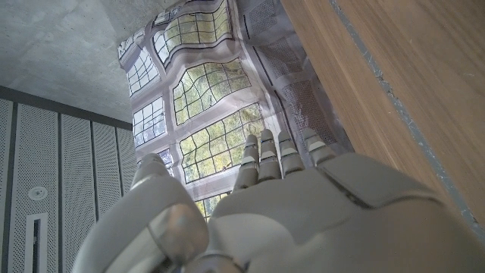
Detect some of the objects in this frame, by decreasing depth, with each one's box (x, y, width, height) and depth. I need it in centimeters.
1. perforated grey panel: [117, 128, 20, 66], 158.9 cm
2. perforated grey panel: [93, 123, 27, 95], 135.0 cm
3. perforated grey panel: [61, 115, 34, 157], 115.2 cm
4. grid window: [127, 49, 32, 47], 84.9 cm
5. grid window: [153, 7, 28, 20], 79.1 cm
6. grid window: [133, 97, 33, 50], 76.1 cm
7. grid window: [137, 149, 37, 28], 70.5 cm
8. grid window: [153, 1, 78, 64], 69.9 cm
9. perforated grey panel: [249, 0, 28, 36], 67.9 cm
10. grid window: [173, 58, 78, 67], 62.0 cm
11. perforated grey panel: [259, 37, 43, 41], 58.8 cm
12. grid window: [180, 103, 84, 80], 57.8 cm
13. grid window: [195, 192, 35, 30], 57.3 cm
14. perforated grey panel: [283, 80, 53, 64], 51.3 cm
15. brown wooden panel: [282, 0, 167, 201], 33.9 cm

